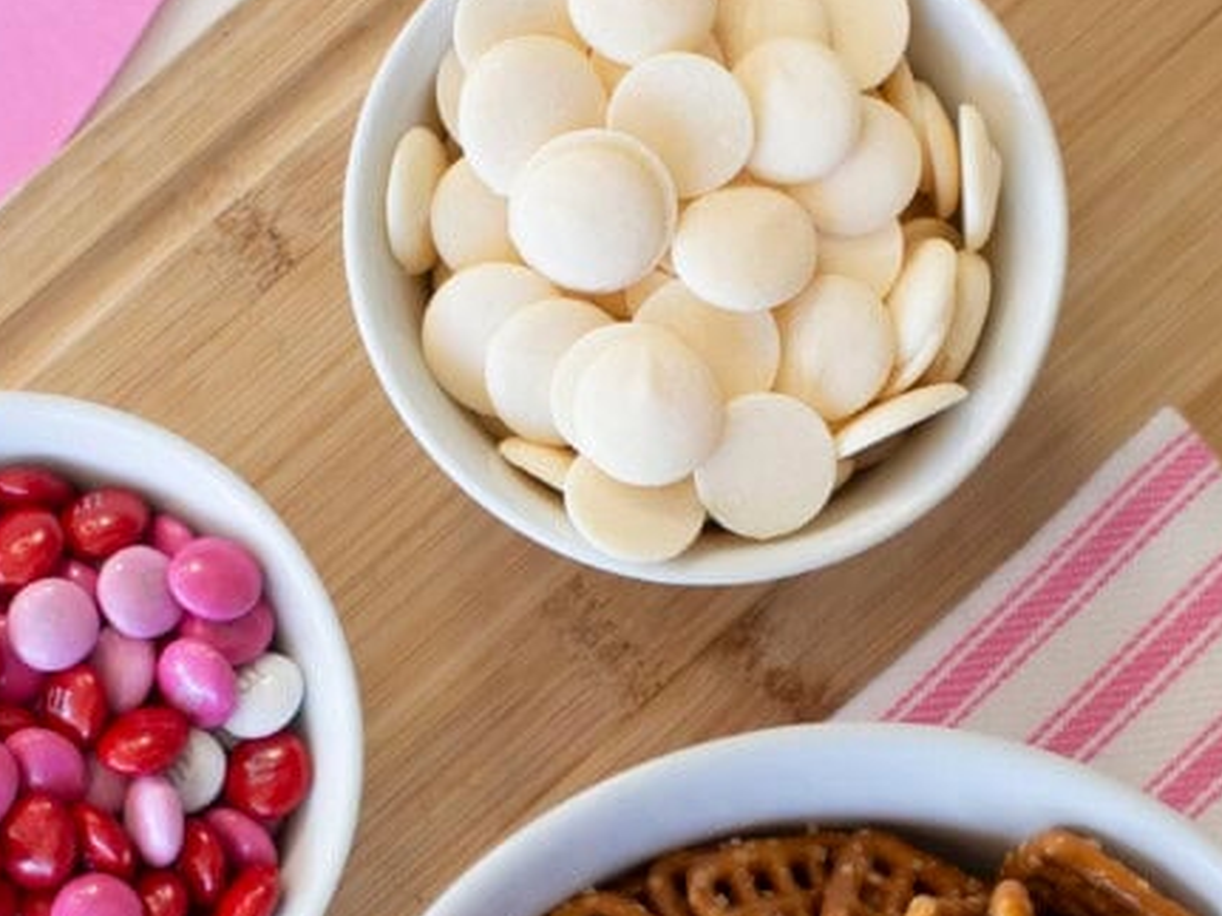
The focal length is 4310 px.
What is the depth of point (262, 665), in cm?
62.1
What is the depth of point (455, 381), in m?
0.62
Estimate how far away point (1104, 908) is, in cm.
59.0
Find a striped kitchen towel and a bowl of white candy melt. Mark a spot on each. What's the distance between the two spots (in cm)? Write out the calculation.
Striped kitchen towel: at (1073, 676), depth: about 63.9 cm
Bowl of white candy melt: at (704, 228), depth: about 61.3 cm
Offset in the image plane: about 8.3 cm
Depth offset = 63.9 - 61.3 = 2.6 cm
Straight-line distance = sqrt(offset in the image plane^2 + depth offset^2) = sqrt(8.3^2 + 2.6^2) = 8.7 cm
